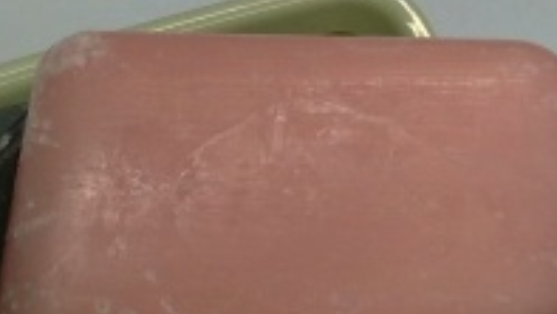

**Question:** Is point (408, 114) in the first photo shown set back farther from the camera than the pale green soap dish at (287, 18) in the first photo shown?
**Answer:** nope

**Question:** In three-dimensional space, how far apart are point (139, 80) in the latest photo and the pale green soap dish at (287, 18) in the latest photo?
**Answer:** 3.3 inches

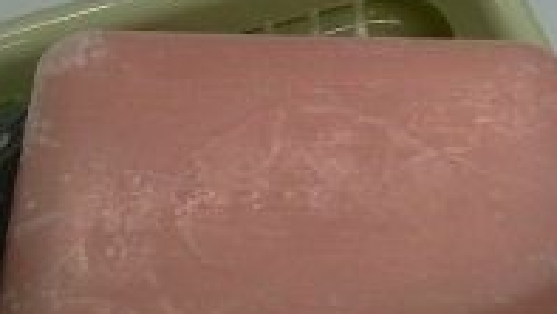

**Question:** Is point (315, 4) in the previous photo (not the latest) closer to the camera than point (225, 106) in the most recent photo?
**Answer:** nope

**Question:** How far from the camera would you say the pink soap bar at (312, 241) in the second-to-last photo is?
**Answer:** 2.8 inches

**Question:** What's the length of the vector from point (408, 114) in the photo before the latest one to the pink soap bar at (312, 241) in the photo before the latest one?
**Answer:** 0.8 inches

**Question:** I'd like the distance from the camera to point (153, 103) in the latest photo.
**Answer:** 2.9 inches

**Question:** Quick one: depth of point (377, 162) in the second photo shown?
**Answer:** 2.9 inches

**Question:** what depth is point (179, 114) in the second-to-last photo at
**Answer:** 2.9 inches

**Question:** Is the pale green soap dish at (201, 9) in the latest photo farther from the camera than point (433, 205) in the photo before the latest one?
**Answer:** yep

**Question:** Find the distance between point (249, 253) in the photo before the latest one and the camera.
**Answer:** 2.7 inches

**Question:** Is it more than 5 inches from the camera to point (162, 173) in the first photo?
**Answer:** nope

